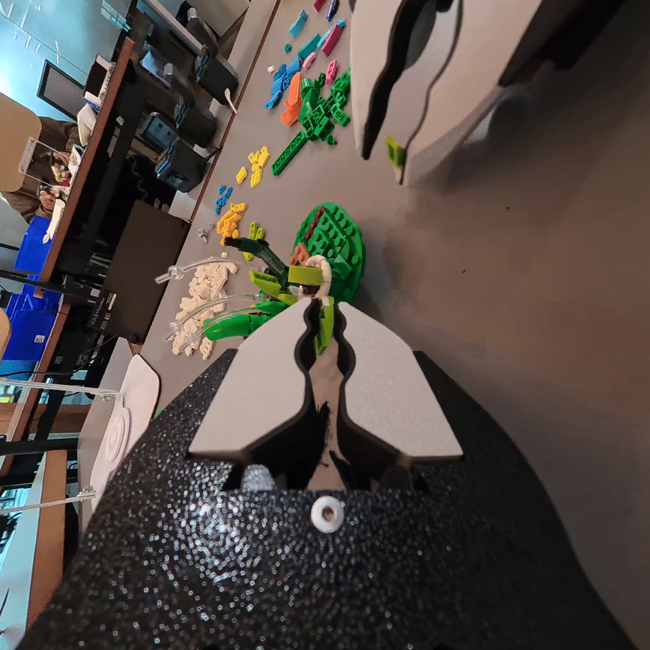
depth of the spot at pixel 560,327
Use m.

0.106

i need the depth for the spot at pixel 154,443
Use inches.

2.6

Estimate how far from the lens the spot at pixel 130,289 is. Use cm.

51.6

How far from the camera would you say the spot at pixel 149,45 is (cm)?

328.1

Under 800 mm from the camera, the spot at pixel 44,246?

no

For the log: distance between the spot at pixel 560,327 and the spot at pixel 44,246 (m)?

2.048

